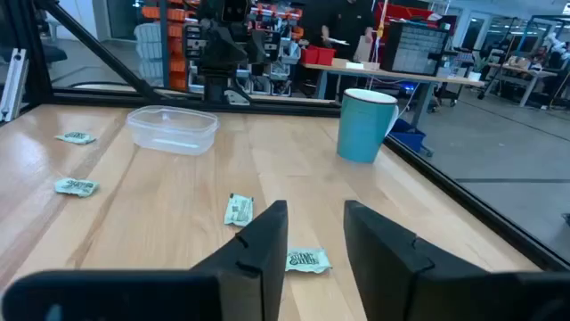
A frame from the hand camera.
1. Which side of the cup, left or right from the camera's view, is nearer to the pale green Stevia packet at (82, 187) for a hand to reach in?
Left
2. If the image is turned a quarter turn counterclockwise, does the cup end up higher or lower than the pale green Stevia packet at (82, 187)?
Higher
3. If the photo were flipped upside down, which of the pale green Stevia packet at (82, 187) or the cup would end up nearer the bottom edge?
The cup
